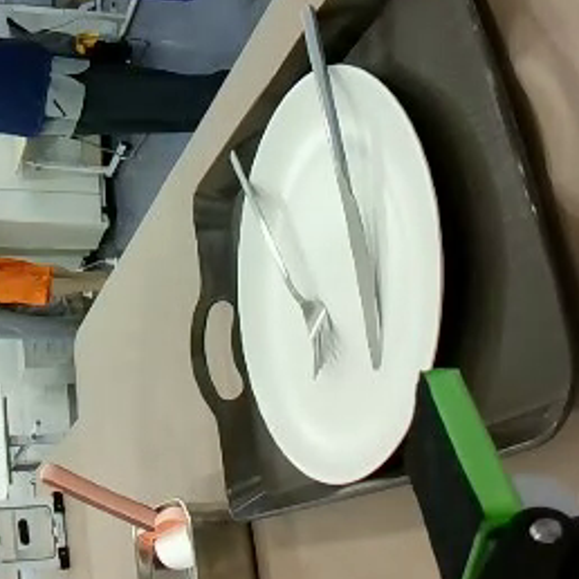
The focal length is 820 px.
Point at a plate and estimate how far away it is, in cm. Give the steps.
Position in the image: (344, 270)
Endpoints: (338, 66), (338, 485)
Apparent size = 485 - 66 = 419 px
True size: about 25.1 cm
Depth = focal length * true size / apparent size = 820 * 25.1 / 419 = 49.1 cm
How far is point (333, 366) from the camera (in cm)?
49.9
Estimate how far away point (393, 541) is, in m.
0.442
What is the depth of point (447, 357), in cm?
40.4
